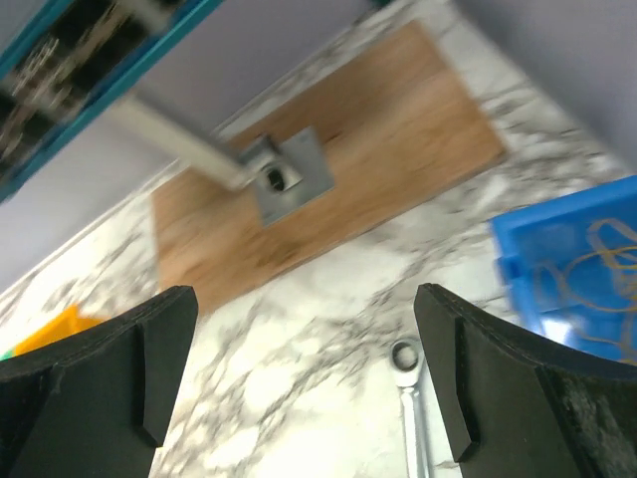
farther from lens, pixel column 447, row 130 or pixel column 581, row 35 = Pixel column 447, row 130
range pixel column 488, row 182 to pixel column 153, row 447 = 355 millimetres
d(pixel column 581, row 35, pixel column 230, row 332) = 445 millimetres
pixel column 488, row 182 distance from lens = 374 millimetres
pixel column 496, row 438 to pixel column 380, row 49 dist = 480 millimetres
